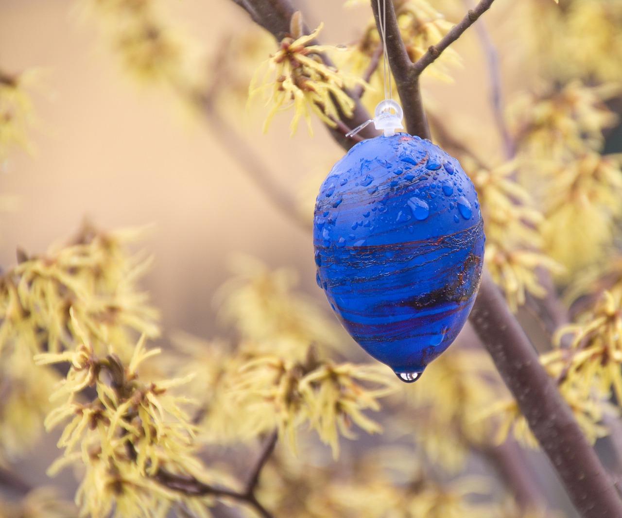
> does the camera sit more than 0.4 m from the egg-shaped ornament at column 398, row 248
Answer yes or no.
No.
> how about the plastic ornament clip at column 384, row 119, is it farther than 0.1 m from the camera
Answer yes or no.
Yes.
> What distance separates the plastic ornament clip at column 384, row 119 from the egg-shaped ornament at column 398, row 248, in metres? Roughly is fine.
0.04 m.
